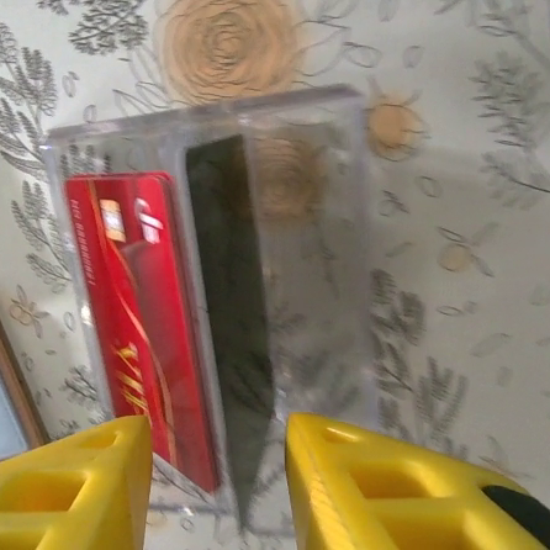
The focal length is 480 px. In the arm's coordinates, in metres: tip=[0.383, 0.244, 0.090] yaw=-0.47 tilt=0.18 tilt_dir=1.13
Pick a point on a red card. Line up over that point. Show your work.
Red card: at (138, 316)
Where the gripper would land: (218, 376)
Gap right in the image ≈ -0.022 m
Gap up in the image ≈ 0.009 m
Image right, in the arm's axes = (cos(yaw), sin(yaw)) = (cos(-0.47), sin(-0.47)) = (0.892, -0.453)
Image up, in the arm's axes = (-sin(yaw), cos(yaw)) = (0.453, 0.892)
Move = gap right × image right + gap up × image up = -0.022 × (0.892, -0.453) + 0.009 × (0.453, 0.892) = (-0.016, 0.018) m
Target = tip + move = (0.383, 0.244) + (-0.016, 0.018) = (0.367, 0.262) m
Length of the move = √((-0.016)² + 0.018²) = 0.024 m
Lined up to begin with (within 0.02 m)? 0.024 ≥ 0.02, so no
